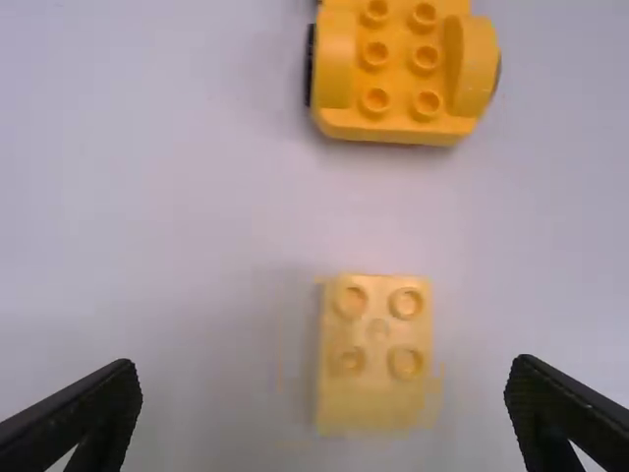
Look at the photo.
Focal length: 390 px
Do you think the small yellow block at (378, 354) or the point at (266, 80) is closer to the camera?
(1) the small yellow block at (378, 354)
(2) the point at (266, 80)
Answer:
(1) the small yellow block at (378, 354)
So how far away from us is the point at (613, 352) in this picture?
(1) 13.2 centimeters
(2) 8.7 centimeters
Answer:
(1) 13.2 centimeters
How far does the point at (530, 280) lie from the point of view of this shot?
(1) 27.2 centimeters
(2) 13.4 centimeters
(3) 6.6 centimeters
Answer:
(2) 13.4 centimeters
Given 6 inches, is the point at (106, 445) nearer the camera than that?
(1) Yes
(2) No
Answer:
(1) Yes
